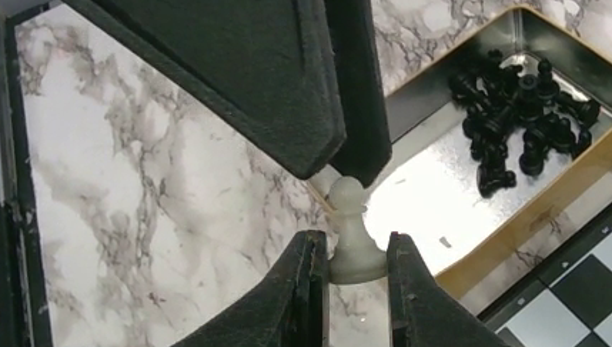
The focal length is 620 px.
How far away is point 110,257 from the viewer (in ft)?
1.522

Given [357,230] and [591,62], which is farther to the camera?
[591,62]

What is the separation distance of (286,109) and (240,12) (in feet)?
0.070

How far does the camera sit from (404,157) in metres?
0.424

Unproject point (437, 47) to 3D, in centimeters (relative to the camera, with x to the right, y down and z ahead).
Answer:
(10.2, -9.7, 47.0)

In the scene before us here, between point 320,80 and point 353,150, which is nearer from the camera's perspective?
point 320,80

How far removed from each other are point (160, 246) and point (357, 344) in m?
0.166

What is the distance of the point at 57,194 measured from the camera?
513 millimetres

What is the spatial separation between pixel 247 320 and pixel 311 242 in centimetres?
4.4

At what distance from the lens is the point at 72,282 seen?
0.464 meters

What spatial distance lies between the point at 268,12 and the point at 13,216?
460 millimetres

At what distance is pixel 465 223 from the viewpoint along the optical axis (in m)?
0.385

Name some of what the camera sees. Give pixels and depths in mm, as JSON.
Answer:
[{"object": "pale white pawn", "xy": [351, 227], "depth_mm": 149}, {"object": "gold-rimmed tin", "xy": [608, 93], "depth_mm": 378}]

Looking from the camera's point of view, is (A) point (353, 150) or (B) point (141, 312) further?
(B) point (141, 312)

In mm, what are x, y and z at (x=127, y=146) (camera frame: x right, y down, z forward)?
(-141, -22, 518)

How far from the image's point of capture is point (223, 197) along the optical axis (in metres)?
0.460

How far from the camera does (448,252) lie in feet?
1.243

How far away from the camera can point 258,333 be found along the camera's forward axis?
87 millimetres
